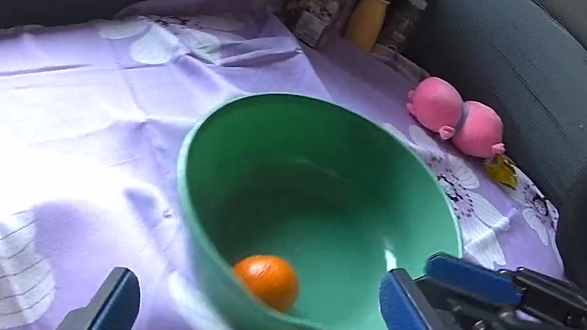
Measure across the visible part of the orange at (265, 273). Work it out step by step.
Actual span ≈ 4.0 cm
Edges: (248, 256), (294, 303)
Span in pixels = √((294 − 248)² + (303 − 256)²) = 66 px
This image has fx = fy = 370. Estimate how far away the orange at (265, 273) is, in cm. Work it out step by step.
Depth = focal length × actual span ÷ span in pixels = 370 × 4.0 ÷ 66 = 22.4 cm
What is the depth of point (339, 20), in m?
0.573
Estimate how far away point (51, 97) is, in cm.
31.4
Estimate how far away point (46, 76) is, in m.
0.332
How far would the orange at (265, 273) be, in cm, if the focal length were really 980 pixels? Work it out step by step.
Depth = focal length × actual span ÷ span in pixels = 980 × 4.0 ÷ 66 = 59.4 cm
